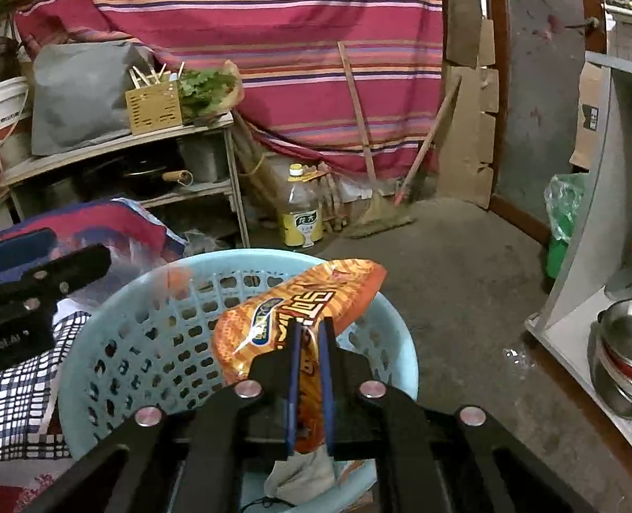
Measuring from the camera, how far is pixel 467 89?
1294 mm

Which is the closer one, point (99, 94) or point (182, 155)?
point (99, 94)

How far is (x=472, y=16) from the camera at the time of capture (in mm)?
1071

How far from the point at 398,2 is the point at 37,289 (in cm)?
153.4

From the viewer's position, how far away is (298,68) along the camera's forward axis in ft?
3.74

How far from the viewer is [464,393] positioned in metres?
0.69

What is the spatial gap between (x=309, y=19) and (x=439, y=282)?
1106mm

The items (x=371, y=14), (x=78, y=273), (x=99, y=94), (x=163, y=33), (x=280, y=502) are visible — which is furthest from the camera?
(x=371, y=14)

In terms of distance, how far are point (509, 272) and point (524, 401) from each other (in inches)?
22.06

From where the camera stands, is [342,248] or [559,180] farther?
[342,248]

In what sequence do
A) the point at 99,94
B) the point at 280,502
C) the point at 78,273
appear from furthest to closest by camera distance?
the point at 99,94 > the point at 280,502 > the point at 78,273

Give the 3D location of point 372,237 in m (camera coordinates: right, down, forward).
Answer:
(0.228, -0.078, 1.306)

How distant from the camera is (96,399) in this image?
186 millimetres

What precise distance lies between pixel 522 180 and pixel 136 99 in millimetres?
1514

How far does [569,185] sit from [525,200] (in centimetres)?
65.0

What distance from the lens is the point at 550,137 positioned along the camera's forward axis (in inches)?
39.25

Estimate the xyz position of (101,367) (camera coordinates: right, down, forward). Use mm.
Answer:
(-171, 92, 208)

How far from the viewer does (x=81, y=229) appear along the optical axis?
0.39 metres

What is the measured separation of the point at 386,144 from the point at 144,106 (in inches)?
40.33

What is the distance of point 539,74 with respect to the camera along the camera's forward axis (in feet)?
3.04

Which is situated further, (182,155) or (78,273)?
(182,155)

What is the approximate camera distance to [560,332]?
0.62 m

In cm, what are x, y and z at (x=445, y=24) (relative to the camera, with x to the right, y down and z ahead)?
(62.3, -108.3, 115.5)
